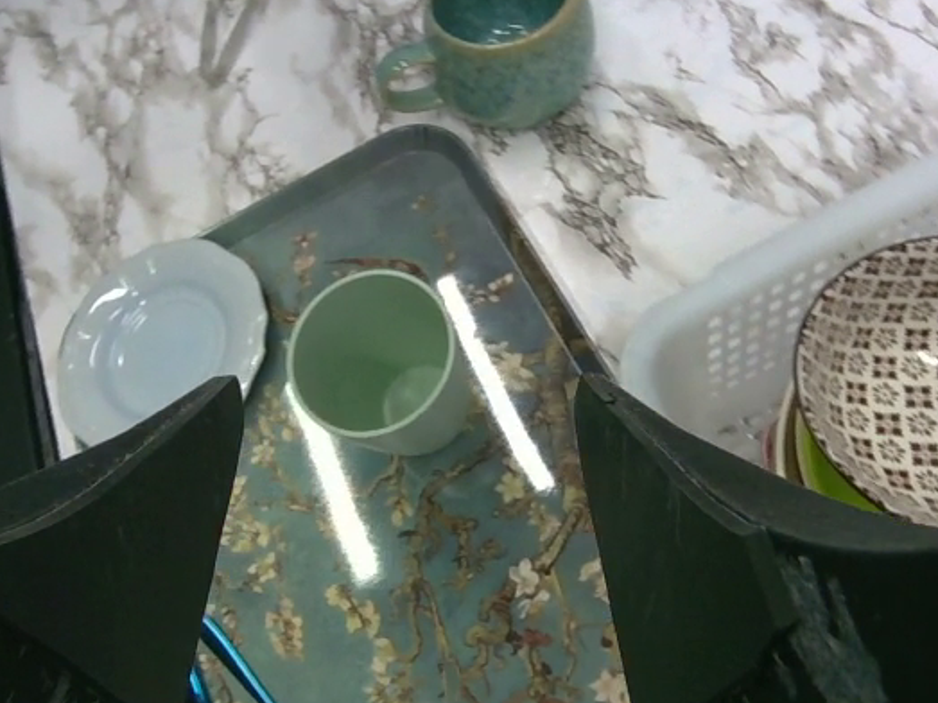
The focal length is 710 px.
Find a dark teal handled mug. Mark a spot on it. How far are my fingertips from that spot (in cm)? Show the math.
Where the fingertips would meet: pixel (406, 393), depth: about 14.9 cm
Dark teal handled mug: pixel (508, 45), depth: about 39.7 cm
Forward = object depth - fingertip depth = 39.7 - 14.9 = 24.8 cm
Right of the fingertips: about 4.7 cm
Down from the fingertips: about -16.3 cm
Straight-line distance = sqrt(forward^2 + right^2 + down^2) = sqrt(24.8^2 + 4.7^2 + (-16.3)^2) = 30.0 cm
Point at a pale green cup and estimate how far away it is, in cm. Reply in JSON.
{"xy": [377, 363], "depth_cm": 38.6}
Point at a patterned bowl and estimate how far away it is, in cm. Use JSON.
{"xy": [899, 366], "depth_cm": 29.5}
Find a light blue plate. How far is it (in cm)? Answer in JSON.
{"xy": [173, 321], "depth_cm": 46.2}
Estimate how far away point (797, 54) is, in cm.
45.1
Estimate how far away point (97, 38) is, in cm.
61.1
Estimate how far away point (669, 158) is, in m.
0.443
